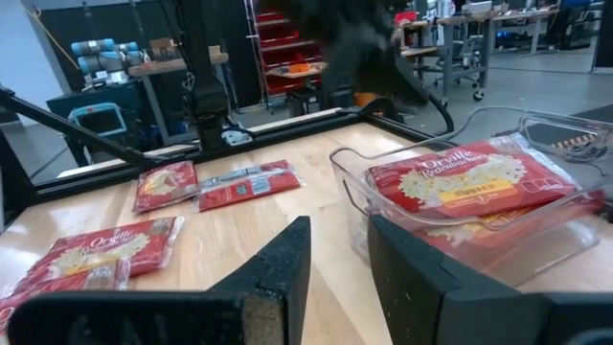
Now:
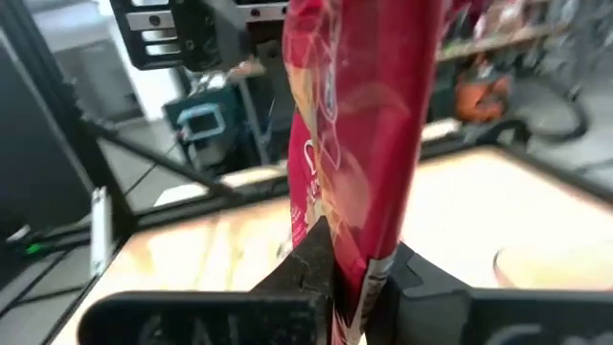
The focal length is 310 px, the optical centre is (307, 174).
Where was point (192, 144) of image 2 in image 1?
[86, 145]
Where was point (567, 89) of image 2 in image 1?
[440, 99]
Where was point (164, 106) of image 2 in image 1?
[50, 101]
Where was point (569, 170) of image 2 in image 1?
[412, 130]
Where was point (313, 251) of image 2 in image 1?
on the gripper
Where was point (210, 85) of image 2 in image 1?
[109, 80]
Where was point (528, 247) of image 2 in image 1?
hidden
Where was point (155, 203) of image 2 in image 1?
[54, 178]
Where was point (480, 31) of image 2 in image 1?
hidden
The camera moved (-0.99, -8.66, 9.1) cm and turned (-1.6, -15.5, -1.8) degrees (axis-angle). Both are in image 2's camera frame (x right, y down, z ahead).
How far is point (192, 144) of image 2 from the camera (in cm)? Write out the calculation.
Same point in image 1: (86, 145)
Lens distortion: small
Corrected for the turn = (86, 145) rotated by (1.6, 15.5, 1.8) degrees = (195, 136)
Shift in y = 136 - 144 = -8 px, too small to triangulate
Depth by eye ≈ 258.3 cm
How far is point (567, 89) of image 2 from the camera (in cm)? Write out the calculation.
Same point in image 1: (440, 99)
Lens distortion: small
Corrected for the turn = (440, 99) rotated by (1.6, 15.5, 1.8) degrees = (560, 82)
Shift in x = 560 - 567 = -7 px, too small to triangulate
Depth by eye ≈ 293.4 cm
